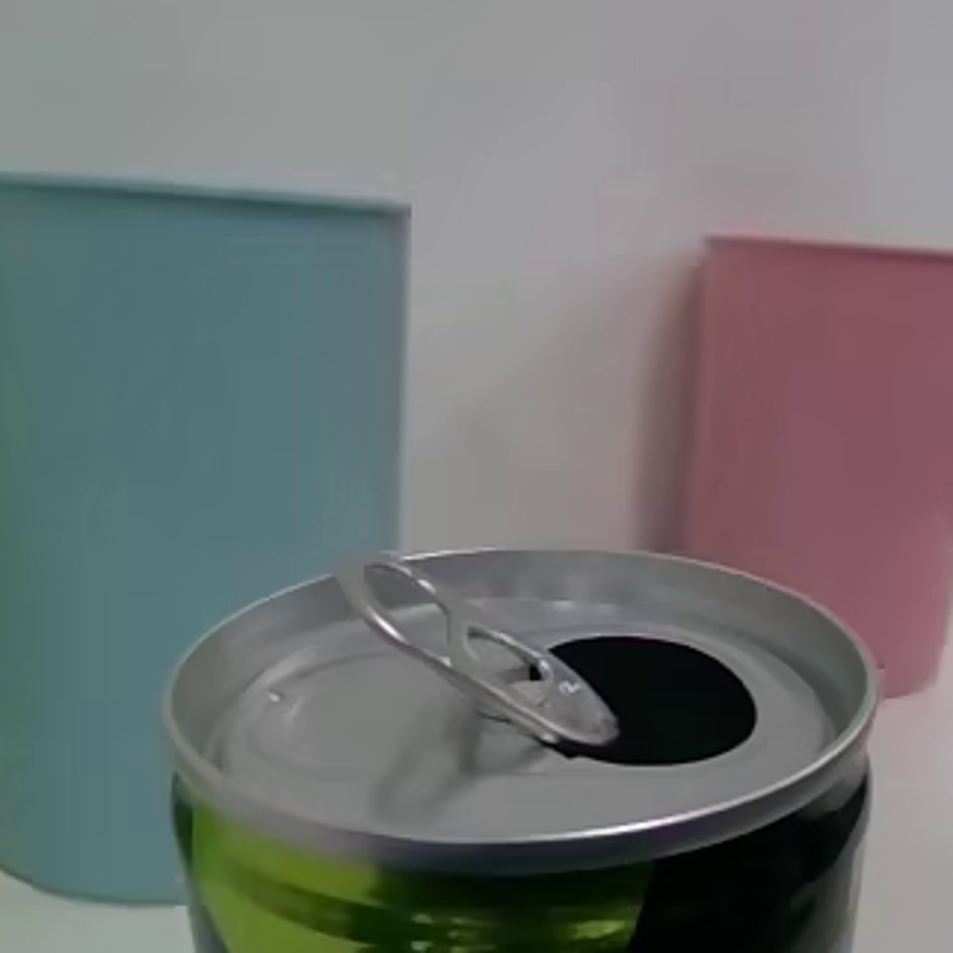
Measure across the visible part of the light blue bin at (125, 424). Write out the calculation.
Real size ≈ 22.2 cm
Edge pixels: (129, 898), (153, 188)
Size in pixels = √((153 - 129)² + (898 - 188)²) = 710 px
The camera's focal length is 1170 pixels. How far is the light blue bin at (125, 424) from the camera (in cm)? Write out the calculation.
Distance = focal length × real size / size in pixels = 1170 × 22.2 / 710 = 36.6 cm
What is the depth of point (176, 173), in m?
0.467
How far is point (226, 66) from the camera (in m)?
0.467
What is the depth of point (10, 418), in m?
0.334
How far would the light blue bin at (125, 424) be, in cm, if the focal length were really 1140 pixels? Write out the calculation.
Distance = focal length × real size / size in pixels = 1140 × 22.2 / 710 = 35.6 cm
